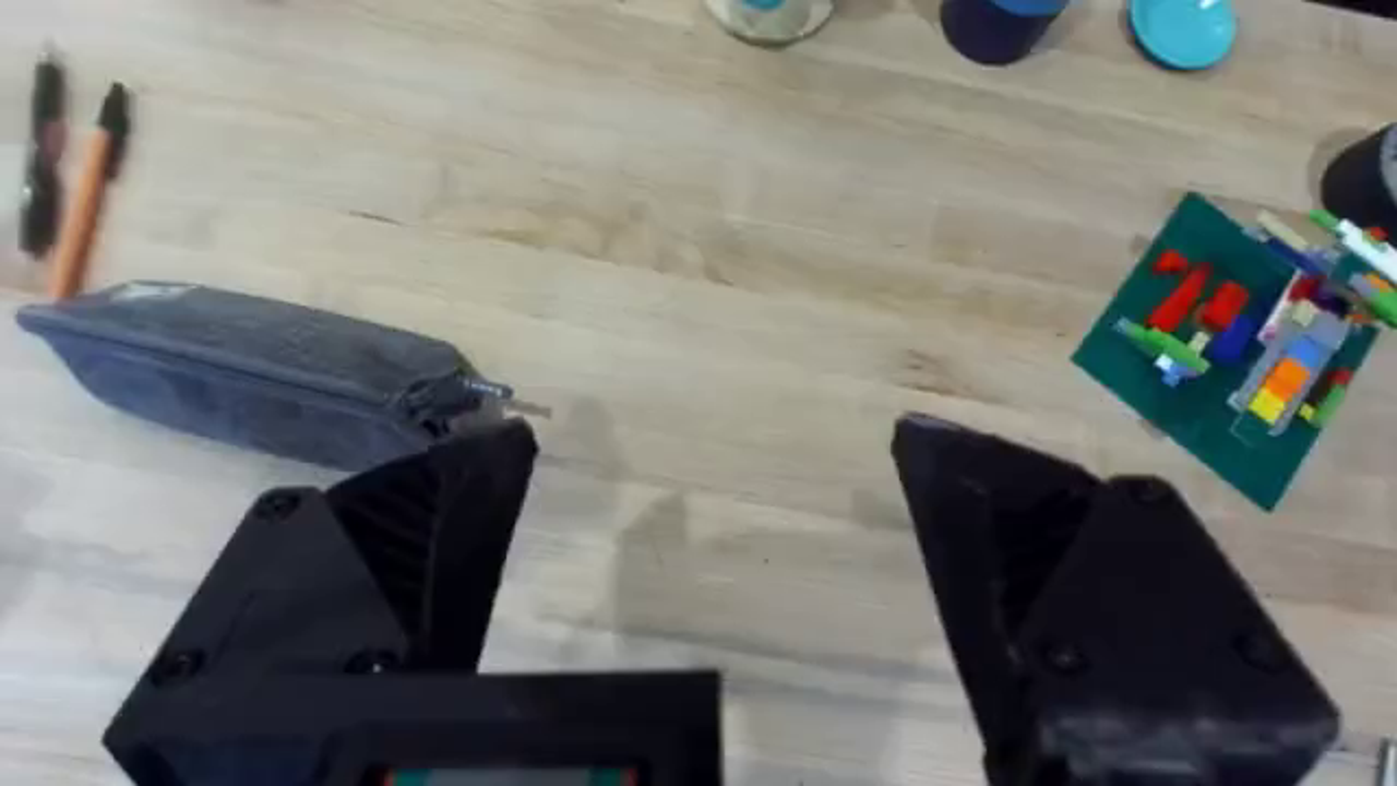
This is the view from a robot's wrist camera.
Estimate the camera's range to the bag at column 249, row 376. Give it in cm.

About 39.5 cm

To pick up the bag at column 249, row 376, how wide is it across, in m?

About 0.083 m

